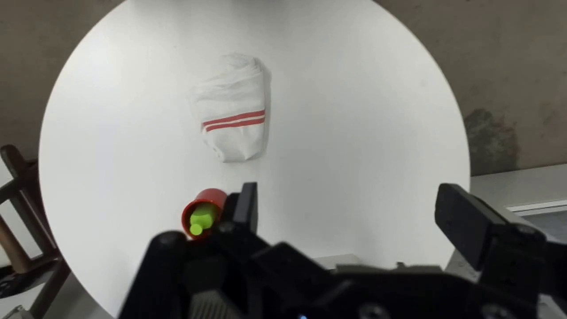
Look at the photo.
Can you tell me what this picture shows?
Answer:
It shows a round white table from above, with a folded white cloth with red stripes and a red cup holding something green, next to a black gripper.
What is the direct line distance between the spot at [231, 25] and the towel @ [237, 97]? Tell me briefly.
Answer:
Somewhere around 132 millimeters.
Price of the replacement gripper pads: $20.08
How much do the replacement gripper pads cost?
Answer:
The replacement gripper pads cost $20.08.
Which of the spot at [547, 201] and the spot at [96, 134] is the camera farther from? Tell me briefly.
Answer:
That's the spot at [547, 201].
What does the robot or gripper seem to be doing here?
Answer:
It seems to be handling or reaching for a red cup with a green object in it.
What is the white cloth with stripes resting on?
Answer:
The round white table
Does the spot at [192, 244] appear closer to the camera than the towel @ [237, 97] in this picture?
Answer:
yes
